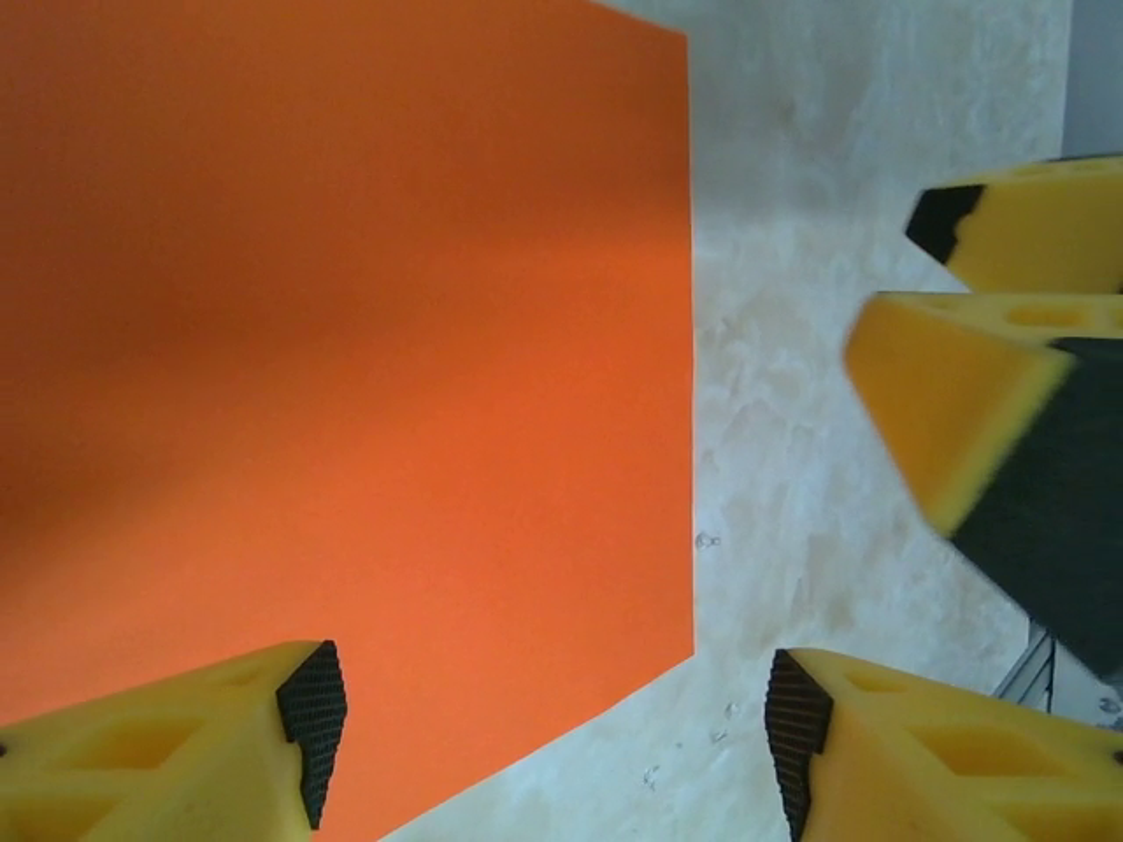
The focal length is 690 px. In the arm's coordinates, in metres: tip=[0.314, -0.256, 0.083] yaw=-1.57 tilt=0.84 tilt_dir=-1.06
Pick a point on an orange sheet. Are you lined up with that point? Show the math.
Orange sheet: at (344, 271)
Where the gripper would land, going straight down: (326, 572)
Offset right in the picture ~ 0.004 m
Offset up in the picture ~ 0.061 m
Picture right, in the arm's axes = (cos(yaw), sin(yaw)) = (cos(-1.57), sin(-1.57)) = (0.001, -1.000)
Picture up, in the arm's axes = (-sin(yaw), cos(yaw)) = (1.000, 0.001)
Move = offset right * picture right + offset up * picture up = 0.004 * (0.001, -1.000) + 0.061 * (1.000, 0.001) = (0.061, -0.004) m
New position = tip + move = (0.314, -0.256) + (0.061, -0.004) = (0.375, -0.260) m
Length of the move = sqrt(0.061**2 + (-0.004)**2) = 0.061 m
Lined up (within 0.02 m)? 0.061 >= 0.02, so no
